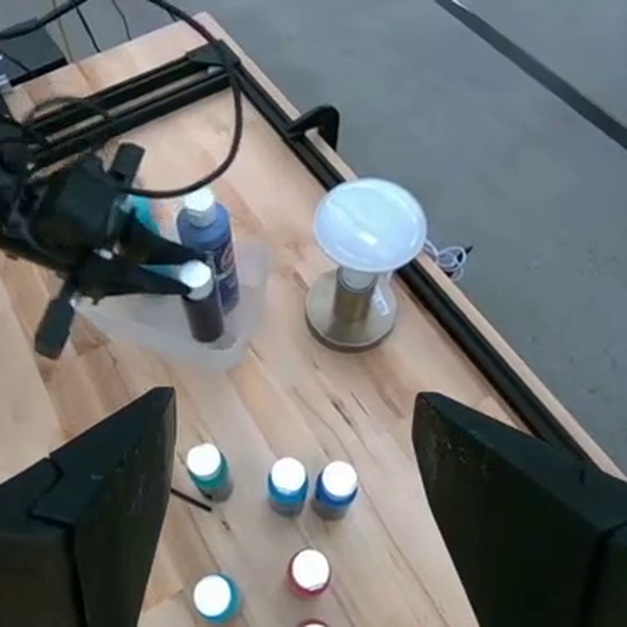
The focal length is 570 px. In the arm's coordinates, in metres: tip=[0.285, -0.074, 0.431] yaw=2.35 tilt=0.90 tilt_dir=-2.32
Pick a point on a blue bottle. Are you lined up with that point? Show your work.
Blue bottle: at (202, 218)
Spot straight below the gripper: (285, 600)
Gap right in the image ~ -0.065 m
Gap up in the image ~ 0.293 m
Image right, in the arm's axes = (cos(yaw), sin(yaw)) = (cos(2.35), sin(2.35)) = (-0.703, 0.711)
Image up, in the arm's axes = (-sin(yaw), cos(yaw)) = (-0.711, -0.703)
Move = gap right * image right + gap up * image up = -0.065 * (-0.703, 0.711) + 0.293 * (-0.711, -0.703) = (-0.163, -0.252) m
Target = tip + move = (0.285, -0.074) + (-0.163, -0.252) = (0.122, -0.326) m
Distance to move = sqrt((-0.163)**2 + (-0.252)**2) = 0.300 m
Lined up (within 0.02 m)? 0.300 >= 0.02, so no
